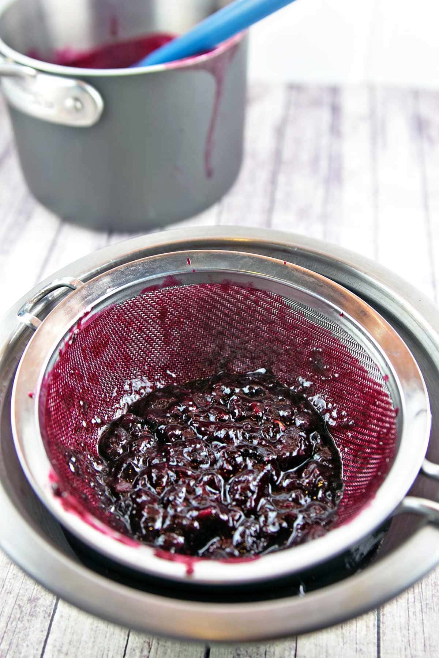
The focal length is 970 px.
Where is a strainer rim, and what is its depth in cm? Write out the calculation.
Location: (170, 565)
Edge pixels: (12, 407), (406, 486)
Size in pixels = √((406 − 12)² + (486 − 407)²) = 402 px
True size ≈ 17.0 cm
Depth = focal length × true size ÷ size in pixels = 970 × 17.0 ÷ 402 = 41.0 cm
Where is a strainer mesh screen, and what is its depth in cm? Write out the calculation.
Location: (209, 349)
Edge pixels: (53, 368), (385, 386)
Size in pixels = √((385 − 53)² + (386 − 368)²) = 332 px
True size ≈ 17.4 cm
Depth = focal length × true size ÷ size in pixels = 970 × 17.4 ÷ 332 = 50.8 cm
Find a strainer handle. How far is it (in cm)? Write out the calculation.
Location: (40, 295)
Edge pixels: (19, 321), (70, 278)
Size in pixels = √((70 − 19)² + (321 − 278)²) = 67 px
True size ≈ 3.4 cm
Depth = focal length × true size ÷ size in pixels = 970 × 3.4 ÷ 67 = 49.2 cm
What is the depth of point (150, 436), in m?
0.491
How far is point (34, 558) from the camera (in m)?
0.403
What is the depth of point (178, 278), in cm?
50.5
